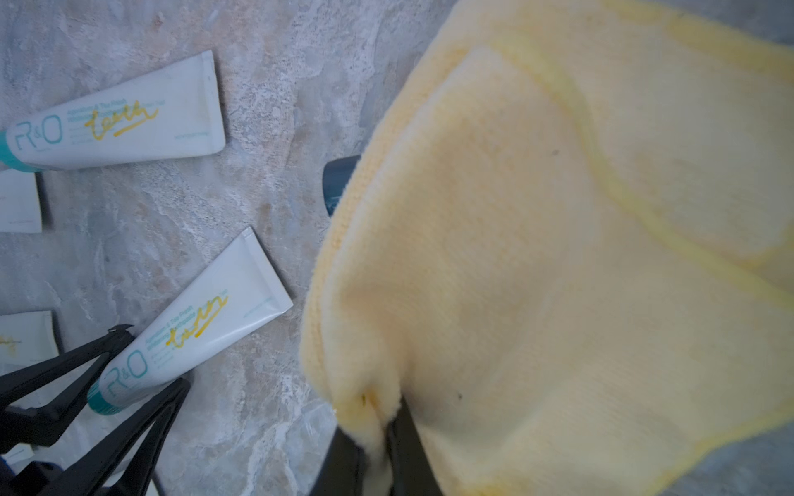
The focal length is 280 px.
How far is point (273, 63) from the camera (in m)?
0.15
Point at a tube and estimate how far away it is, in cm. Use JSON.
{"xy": [235, 296], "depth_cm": 16.6}
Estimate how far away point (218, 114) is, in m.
0.16
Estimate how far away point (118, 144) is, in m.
0.16
